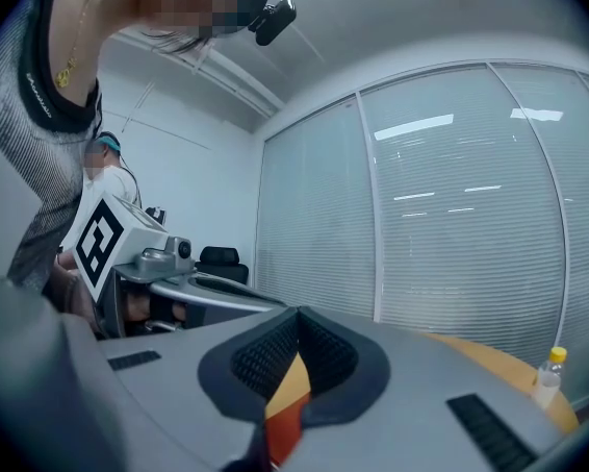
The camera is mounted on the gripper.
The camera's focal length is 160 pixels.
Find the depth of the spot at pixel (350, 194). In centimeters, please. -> Roughly 94.6 cm from the viewpoint.
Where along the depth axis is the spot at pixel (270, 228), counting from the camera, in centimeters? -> Depth: 137.6 cm.
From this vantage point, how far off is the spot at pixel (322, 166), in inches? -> The camera is 43.4 in from the spot at pixel (322, 166).
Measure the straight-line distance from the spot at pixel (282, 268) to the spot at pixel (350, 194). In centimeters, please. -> Estimated: 74.5 cm.
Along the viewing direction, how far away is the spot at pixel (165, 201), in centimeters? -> Maybe 104.6 cm.
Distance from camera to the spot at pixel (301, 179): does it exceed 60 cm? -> yes
